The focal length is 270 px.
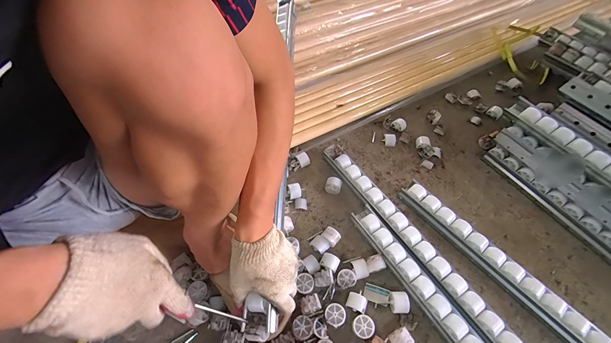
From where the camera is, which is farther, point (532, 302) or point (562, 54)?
point (562, 54)

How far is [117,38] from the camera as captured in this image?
15.0 centimetres

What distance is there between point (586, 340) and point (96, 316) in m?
0.674

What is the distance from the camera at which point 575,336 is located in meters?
0.441

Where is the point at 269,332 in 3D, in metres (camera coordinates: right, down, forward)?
(-0.052, 0.232, 0.390)

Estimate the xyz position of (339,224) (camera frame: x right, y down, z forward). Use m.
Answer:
(0.073, 0.114, 0.586)

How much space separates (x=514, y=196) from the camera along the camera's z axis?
2.037 ft

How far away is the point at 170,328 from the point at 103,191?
0.858ft

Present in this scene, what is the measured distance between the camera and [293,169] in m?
0.651

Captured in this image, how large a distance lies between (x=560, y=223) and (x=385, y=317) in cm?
43.5

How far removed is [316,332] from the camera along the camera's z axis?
449 mm

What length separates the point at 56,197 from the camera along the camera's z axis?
0.358 metres

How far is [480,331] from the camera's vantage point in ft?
1.458

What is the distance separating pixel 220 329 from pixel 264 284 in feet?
0.501

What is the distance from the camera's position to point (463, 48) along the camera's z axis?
92.3 cm

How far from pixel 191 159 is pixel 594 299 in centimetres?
72.4

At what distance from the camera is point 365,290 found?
507mm

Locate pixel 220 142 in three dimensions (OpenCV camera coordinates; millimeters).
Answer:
(-69, -24, 221)

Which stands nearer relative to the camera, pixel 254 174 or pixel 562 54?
pixel 254 174

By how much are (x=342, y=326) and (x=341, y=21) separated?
84.4cm

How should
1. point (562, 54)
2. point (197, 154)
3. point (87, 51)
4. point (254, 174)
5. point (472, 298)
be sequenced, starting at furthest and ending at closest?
point (562, 54) → point (472, 298) → point (254, 174) → point (197, 154) → point (87, 51)

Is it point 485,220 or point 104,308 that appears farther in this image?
point 485,220

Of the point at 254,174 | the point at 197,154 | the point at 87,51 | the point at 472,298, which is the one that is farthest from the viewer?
the point at 472,298
